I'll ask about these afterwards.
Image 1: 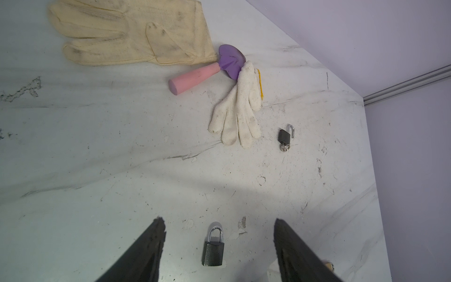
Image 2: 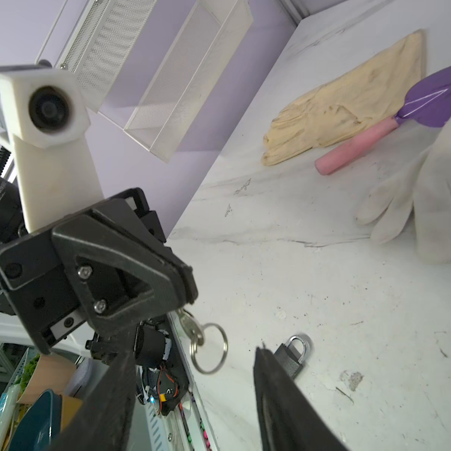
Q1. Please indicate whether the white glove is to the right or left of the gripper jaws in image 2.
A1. right

